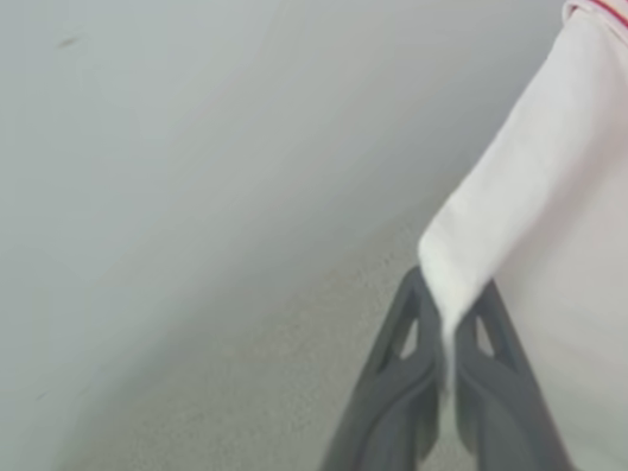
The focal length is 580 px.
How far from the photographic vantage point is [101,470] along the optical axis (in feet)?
1.28

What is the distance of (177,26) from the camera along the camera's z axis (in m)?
0.42

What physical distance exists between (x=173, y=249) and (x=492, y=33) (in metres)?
0.32

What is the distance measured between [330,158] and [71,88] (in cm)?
19.1

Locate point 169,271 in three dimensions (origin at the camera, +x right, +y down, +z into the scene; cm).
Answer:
(-11.4, 3.0, 52.2)

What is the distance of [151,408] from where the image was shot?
39.6 centimetres

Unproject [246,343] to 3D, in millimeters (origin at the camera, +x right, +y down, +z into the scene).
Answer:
(-40, 67, 383)

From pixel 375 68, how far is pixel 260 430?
283mm

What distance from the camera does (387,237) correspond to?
36.4 cm

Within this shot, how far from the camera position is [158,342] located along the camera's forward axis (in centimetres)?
50.0

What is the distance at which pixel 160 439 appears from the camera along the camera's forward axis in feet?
1.24

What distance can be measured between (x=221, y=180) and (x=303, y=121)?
0.271ft

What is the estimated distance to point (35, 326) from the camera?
48.8 centimetres

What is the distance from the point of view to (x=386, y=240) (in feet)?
1.20

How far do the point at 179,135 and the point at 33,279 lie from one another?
0.479 feet

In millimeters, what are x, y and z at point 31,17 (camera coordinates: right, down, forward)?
(-165, -131, 398)

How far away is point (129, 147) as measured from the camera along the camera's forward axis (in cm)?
47.1

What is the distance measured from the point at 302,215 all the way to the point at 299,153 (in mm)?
52
